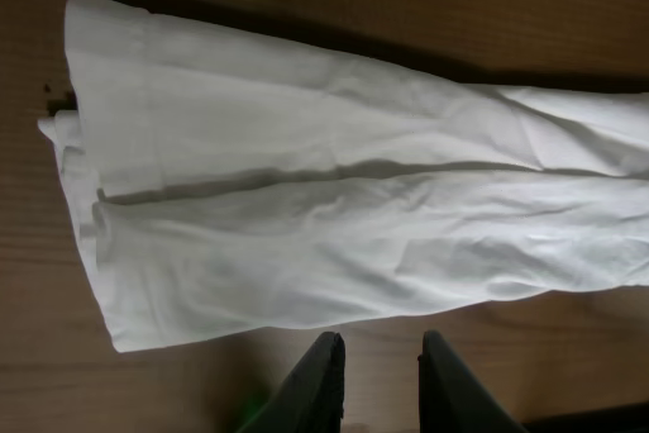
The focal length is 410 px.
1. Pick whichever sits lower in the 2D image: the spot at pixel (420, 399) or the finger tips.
the spot at pixel (420, 399)
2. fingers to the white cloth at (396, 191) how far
109 millimetres
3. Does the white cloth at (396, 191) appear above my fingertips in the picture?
yes
